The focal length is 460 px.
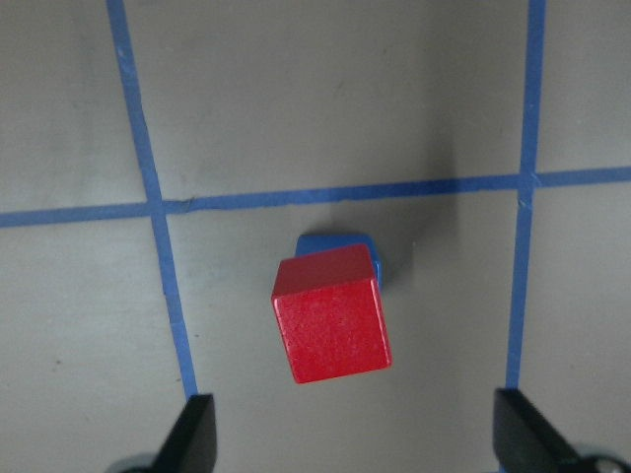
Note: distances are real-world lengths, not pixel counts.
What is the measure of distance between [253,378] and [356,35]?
242 mm

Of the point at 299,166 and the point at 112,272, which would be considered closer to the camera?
the point at 299,166

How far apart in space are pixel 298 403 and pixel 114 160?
0.21m

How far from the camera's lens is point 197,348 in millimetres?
329

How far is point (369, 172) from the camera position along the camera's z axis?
0.29m

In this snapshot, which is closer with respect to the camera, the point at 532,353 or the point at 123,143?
the point at 123,143

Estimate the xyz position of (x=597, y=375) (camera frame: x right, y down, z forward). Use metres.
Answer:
(0.206, 0.102, 0.335)

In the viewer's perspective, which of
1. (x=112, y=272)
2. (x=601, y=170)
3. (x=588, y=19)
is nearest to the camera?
(x=588, y=19)

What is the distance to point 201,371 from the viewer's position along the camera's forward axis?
33.5cm

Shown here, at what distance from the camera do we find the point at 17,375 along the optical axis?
0.34m

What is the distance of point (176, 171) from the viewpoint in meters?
0.29

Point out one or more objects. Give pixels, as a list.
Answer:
- blue block [339,242]

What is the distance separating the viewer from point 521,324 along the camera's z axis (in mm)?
322

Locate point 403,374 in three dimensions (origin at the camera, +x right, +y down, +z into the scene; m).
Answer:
(0.063, 0.101, 0.335)

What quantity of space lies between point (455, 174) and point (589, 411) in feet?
0.70

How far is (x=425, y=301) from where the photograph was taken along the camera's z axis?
316 millimetres

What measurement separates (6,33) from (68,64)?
0.04m

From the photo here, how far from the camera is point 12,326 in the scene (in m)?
0.32
